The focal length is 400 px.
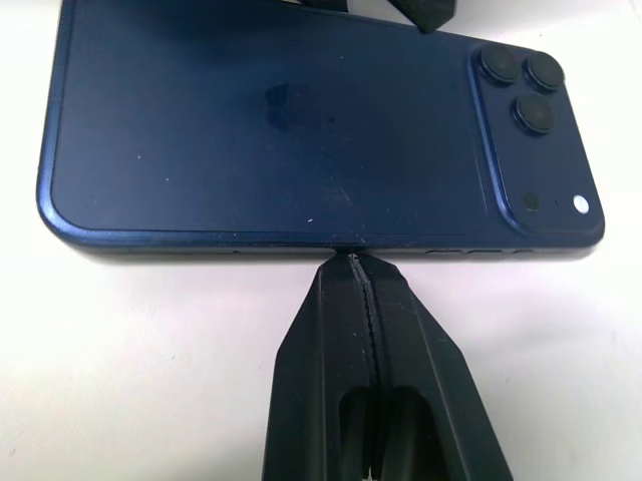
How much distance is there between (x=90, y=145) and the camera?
8.5cm

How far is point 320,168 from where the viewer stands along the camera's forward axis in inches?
3.80

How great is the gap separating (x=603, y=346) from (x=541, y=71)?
9.1cm

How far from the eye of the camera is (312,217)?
93mm

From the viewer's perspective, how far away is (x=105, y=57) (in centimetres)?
9.1

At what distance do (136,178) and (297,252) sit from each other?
0.040 meters

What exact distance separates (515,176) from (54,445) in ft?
0.436

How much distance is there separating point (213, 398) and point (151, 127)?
6.4 cm

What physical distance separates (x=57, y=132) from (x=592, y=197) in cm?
14.8

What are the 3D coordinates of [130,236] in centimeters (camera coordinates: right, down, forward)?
(-3.9, -0.1, 8.2)

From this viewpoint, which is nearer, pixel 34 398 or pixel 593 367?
pixel 34 398

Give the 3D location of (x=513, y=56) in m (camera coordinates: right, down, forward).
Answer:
(0.065, -0.060, 0.128)

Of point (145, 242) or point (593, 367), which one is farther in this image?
point (593, 367)

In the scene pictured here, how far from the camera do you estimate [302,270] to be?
0.100m

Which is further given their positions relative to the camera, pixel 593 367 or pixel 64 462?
pixel 593 367

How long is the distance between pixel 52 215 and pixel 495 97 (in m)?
0.124

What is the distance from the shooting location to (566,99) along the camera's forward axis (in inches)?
5.30

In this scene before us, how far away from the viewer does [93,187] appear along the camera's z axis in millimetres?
83

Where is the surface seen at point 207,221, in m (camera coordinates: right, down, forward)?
(-0.024, -0.004, 0.087)

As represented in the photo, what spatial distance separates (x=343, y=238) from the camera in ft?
0.306

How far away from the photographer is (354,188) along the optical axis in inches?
3.84
